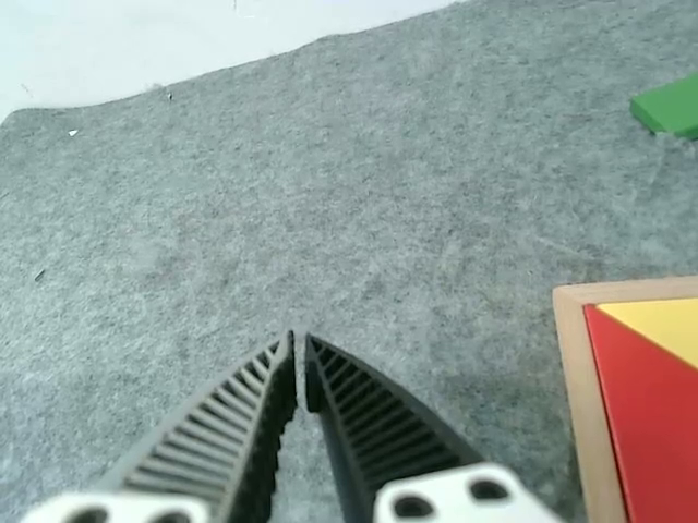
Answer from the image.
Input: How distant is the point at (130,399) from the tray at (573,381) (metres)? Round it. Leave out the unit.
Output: 0.19
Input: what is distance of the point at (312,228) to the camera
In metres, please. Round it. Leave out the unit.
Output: 0.26
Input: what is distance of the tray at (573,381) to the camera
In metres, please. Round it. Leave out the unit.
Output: 0.17
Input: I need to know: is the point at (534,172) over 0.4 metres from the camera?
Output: no
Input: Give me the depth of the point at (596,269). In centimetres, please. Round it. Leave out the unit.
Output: 19
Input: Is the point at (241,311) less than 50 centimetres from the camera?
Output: yes
